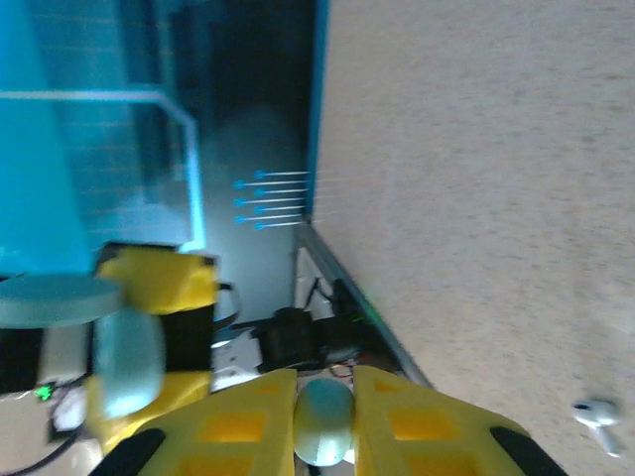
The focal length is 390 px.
(1) A curtain drawn sideways across the camera's view hides the white earbud near (599, 416) sooner than the light blue earbud near (323, 421). Was it drawn from the left or right? Answer in JSON.
Solution: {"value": "right"}
(2) To centre the white earbud near (599, 416) in the frame, would a right or left pan of the camera help? Answer in JSON.
Solution: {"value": "right"}
